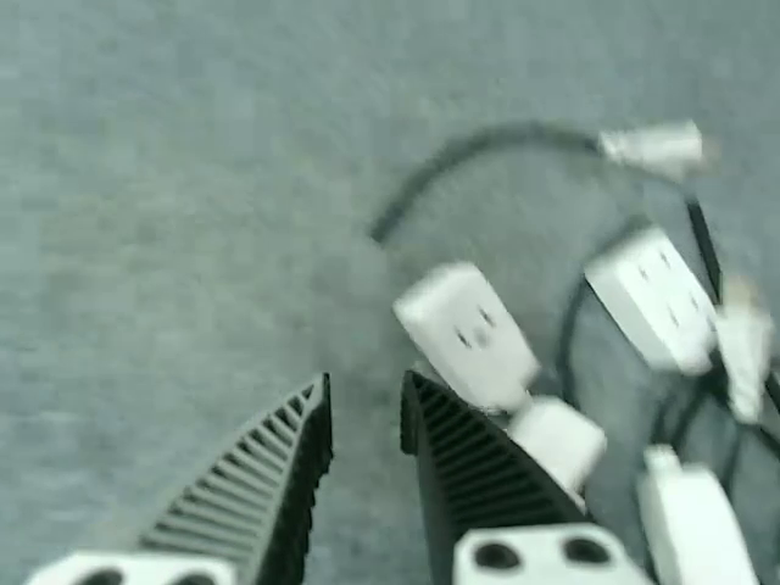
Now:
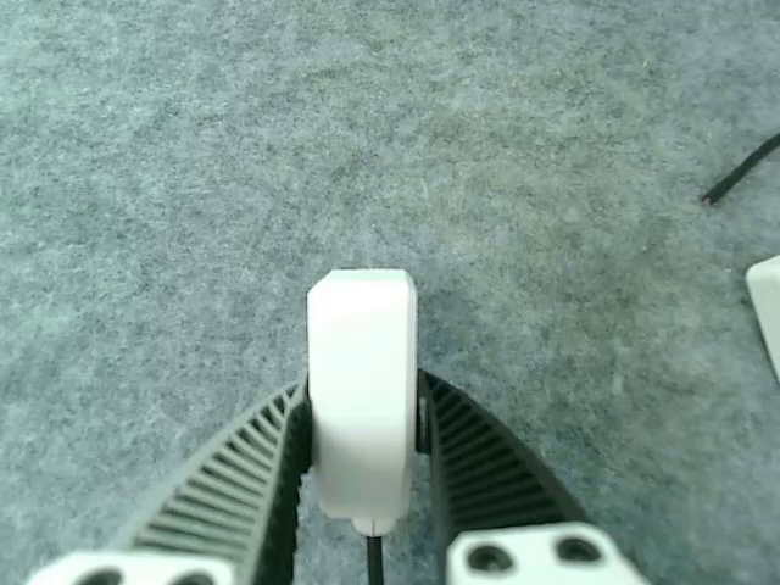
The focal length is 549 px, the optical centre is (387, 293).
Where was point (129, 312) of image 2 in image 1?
out of view
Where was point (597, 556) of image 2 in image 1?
on the gripper
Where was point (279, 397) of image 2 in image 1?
on the gripper
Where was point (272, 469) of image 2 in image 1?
on the gripper
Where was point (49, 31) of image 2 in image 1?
out of view
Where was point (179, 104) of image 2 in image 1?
out of view
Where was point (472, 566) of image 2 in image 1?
on the gripper
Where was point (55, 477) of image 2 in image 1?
out of view
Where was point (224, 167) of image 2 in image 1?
out of view
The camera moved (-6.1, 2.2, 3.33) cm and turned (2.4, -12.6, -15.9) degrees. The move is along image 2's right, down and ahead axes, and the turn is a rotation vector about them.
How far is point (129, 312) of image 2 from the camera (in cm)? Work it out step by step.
In image 1: out of view, so can't triangulate
Depth ~ 17.5 cm
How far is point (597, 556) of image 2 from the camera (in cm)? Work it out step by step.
In image 1: it moves with the camera, so can't triangulate
Depth ~ 7.4 cm
